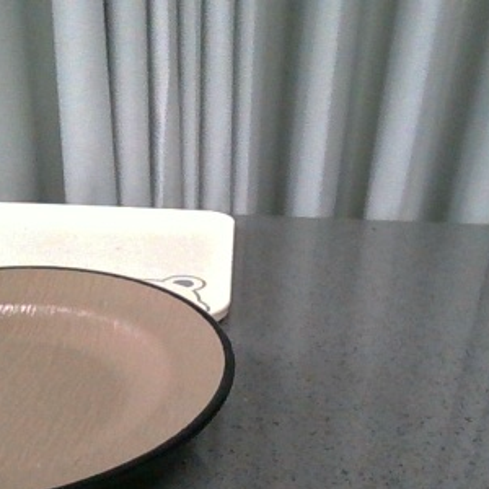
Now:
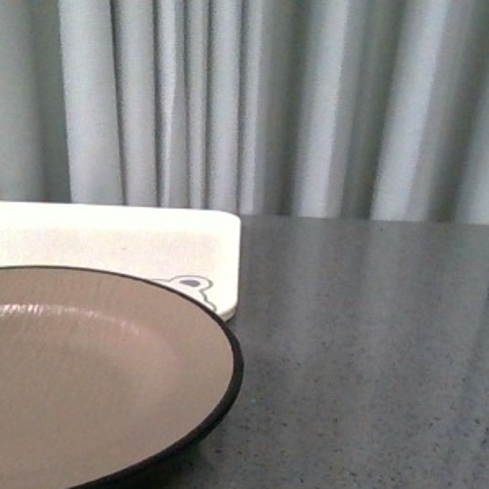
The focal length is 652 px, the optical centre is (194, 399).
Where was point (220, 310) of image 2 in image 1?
[213, 310]
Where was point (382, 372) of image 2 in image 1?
[374, 371]
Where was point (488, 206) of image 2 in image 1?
[481, 205]
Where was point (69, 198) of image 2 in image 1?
[63, 198]
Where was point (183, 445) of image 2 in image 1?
[173, 444]
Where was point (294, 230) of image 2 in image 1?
[287, 230]
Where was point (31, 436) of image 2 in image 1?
[24, 435]
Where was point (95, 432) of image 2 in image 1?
[87, 432]
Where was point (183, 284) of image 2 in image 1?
[176, 284]
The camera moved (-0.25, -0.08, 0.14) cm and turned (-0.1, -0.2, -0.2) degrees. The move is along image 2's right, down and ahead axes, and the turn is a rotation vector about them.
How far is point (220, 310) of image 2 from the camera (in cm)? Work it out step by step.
In image 1: (213, 310)
Lens distortion: small
With the camera's turn undone = (213, 310) rotated by (0.1, 0.2, 0.2) degrees = (216, 309)
Shift in x = 216 - 220 = -4 px, too small to triangulate
Depth: about 45.6 cm
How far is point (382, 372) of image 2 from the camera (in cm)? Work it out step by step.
In image 1: (374, 371)
Lens distortion: small
With the camera's turn undone = (374, 371) rotated by (0.1, 0.2, 0.2) degrees = (377, 370)
Shift in x = 377 - 382 = -5 px, too small to triangulate
Depth: about 39.7 cm
